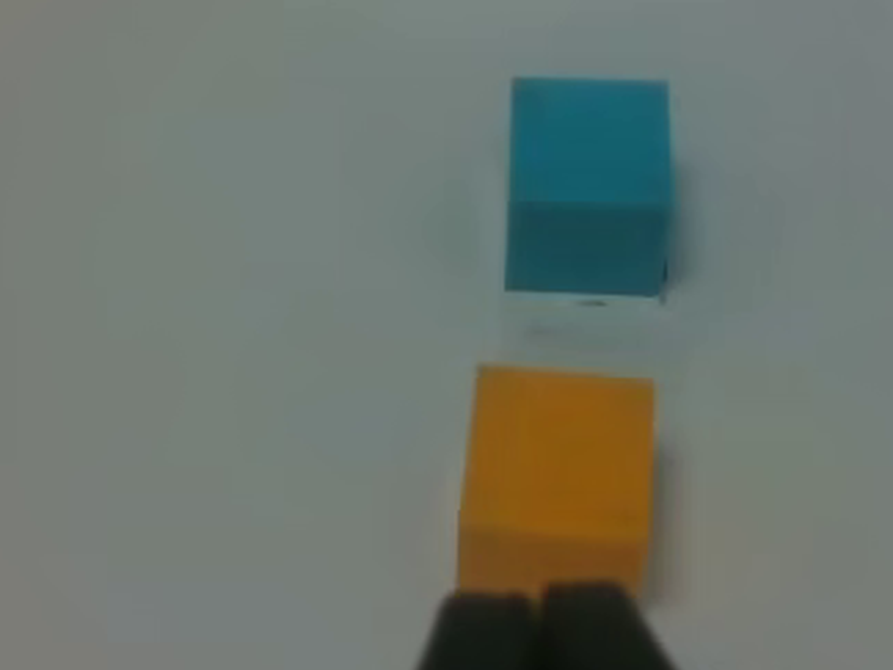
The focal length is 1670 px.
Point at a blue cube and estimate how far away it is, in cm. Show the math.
Location: (591, 169)
Opposite edges: (587, 293), (596, 81)
Apparent span = √((596 - 587)² + (293 - 81)²) = 212 px
True span ≈ 5.4 cm
Distance from the camera = focal length · true span / apparent span = 1670 · 5.4 / 212 = 42.5 cm
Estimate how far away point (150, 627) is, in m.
0.373
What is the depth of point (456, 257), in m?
0.438
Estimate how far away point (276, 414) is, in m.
0.407
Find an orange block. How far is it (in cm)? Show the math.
Location: (560, 453)
Opposite edges: (466, 477), (650, 491)
Apparent span = √((650 - 466)² + (491 - 477)²) = 185 px
True span ≈ 3.9 cm
Distance from the camera = focal length · true span / apparent span = 1670 · 3.9 / 185 = 35.2 cm
